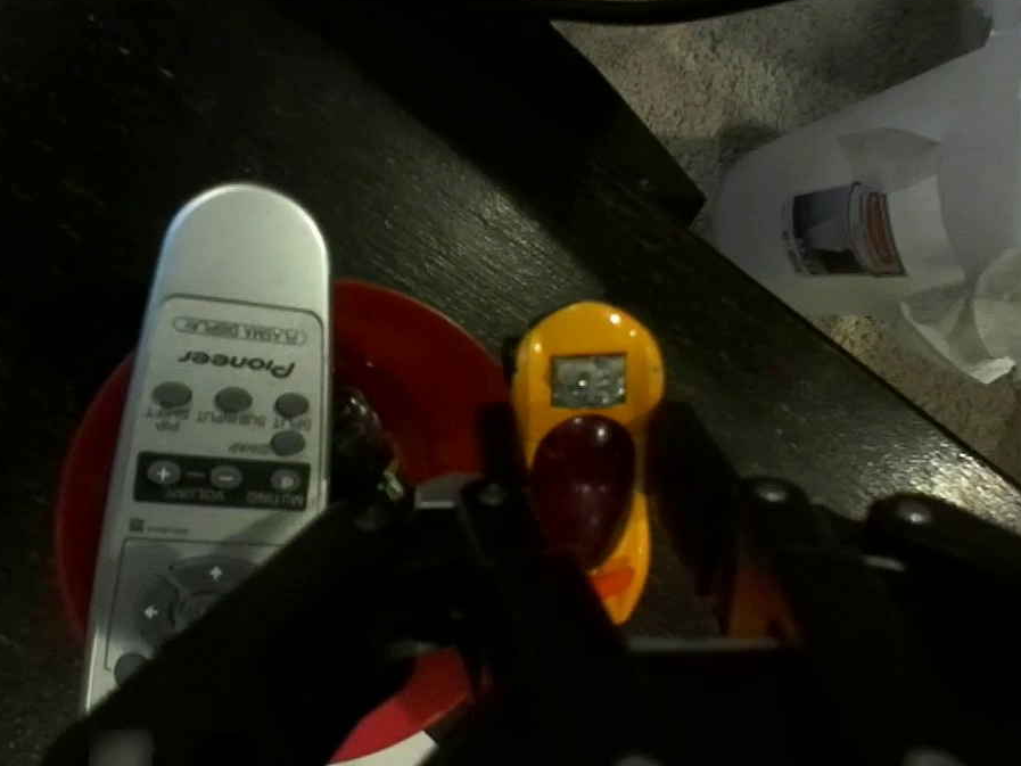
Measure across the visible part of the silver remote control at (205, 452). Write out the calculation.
Physical size ≈ 4.3 cm
Edge pixels: (120, 437), (327, 475)
Apparent size = √((327 − 120)² + (475 − 437)²) = 210 px
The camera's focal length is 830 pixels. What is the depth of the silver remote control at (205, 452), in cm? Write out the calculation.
Depth = focal length × physical size / apparent size = 830 × 4.3 / 210 = 17.0 cm
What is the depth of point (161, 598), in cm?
17.0
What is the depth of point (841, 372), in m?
0.313
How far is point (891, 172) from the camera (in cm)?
53.9
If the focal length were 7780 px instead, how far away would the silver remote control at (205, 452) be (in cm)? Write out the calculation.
Depth = focal length × physical size / apparent size = 7780 × 4.3 / 210 = 159.3 cm
